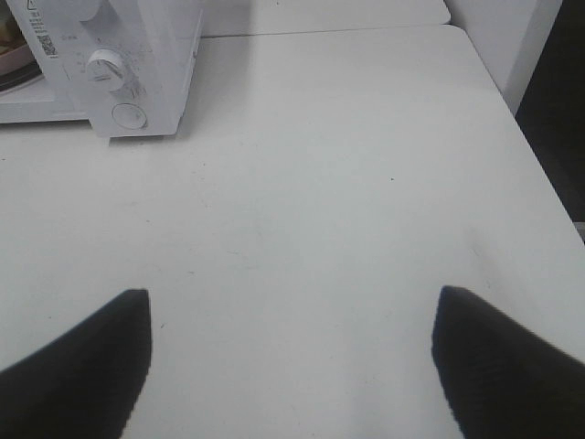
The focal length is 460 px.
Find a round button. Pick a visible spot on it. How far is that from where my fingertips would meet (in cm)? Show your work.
Where the fingertips would meet: at (293, 320), depth ≈ 12.0 cm
Round button: at (127, 114), depth ≈ 50.4 cm
Ahead = object depth − fingertip depth = 50.4 − 12.0 = 38.4 cm
Right of the fingertips ≈ -18.1 cm
Down from the fingertips ≈ -12.7 cm
Straight-line distance = √(ahead² + right² + down²) = √(38.4² + (-18.1)² + (-12.7)²) = 44.3 cm
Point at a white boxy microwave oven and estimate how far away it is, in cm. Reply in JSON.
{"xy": [155, 56], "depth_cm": 45.7}
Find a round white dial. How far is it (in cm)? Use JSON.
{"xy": [107, 69], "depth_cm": 44.2}
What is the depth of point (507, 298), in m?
0.39
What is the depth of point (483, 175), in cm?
49.0
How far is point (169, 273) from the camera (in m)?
0.42
